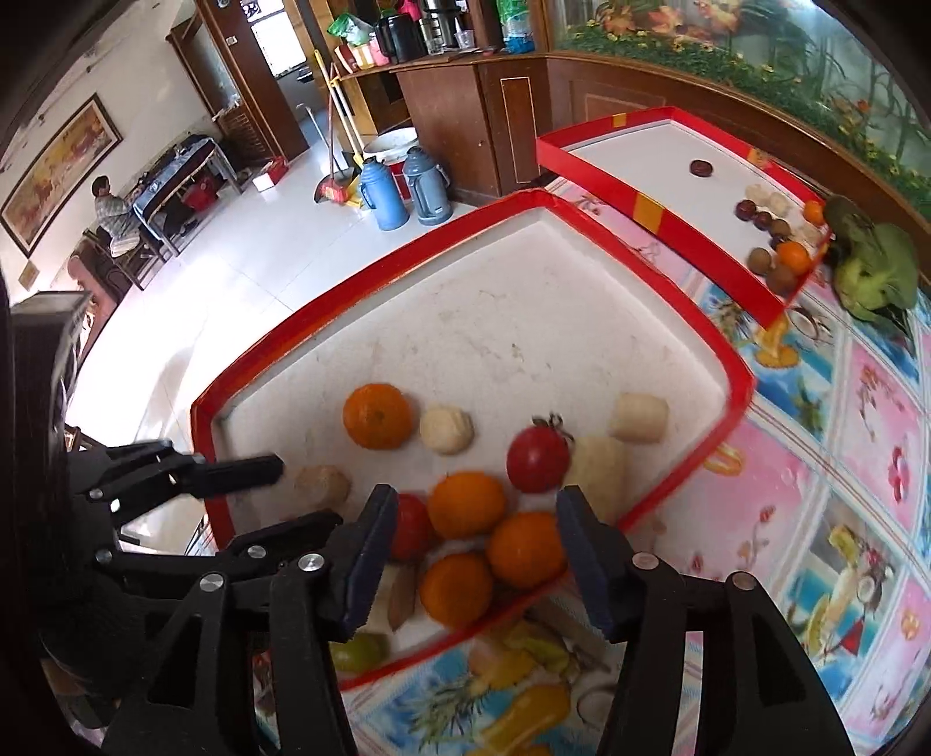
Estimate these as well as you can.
A curtain is lowered over the photo from its top edge. Which of the red tomato @ (538, 455) or the green fruit @ (366, 649) gets covered first?
A. the green fruit
B. the red tomato
B
Suppose the red tomato @ (538, 455) slid a tiny bit left within the picture. Would its on-screen distance from the green fruit @ (366, 649) grow?
A. yes
B. no
B
In a horizontally flipped copy of this photo, which side would the red tomato @ (538, 455) be on compared with the green fruit @ (366, 649), left or right?
A. left
B. right
A
